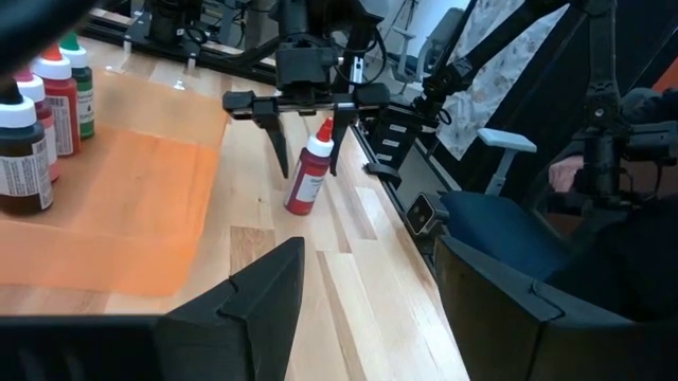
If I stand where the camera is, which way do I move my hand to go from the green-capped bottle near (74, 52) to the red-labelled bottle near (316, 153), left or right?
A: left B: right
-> B: right
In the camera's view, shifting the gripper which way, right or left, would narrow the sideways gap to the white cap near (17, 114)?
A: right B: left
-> B: left
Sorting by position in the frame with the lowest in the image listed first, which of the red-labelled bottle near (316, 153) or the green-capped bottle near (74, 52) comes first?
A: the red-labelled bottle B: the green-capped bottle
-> A: the red-labelled bottle
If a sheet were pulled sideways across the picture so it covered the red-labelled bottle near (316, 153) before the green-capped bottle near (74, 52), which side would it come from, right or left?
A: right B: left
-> A: right
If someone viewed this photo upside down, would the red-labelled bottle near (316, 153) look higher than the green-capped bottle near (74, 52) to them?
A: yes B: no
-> A: yes
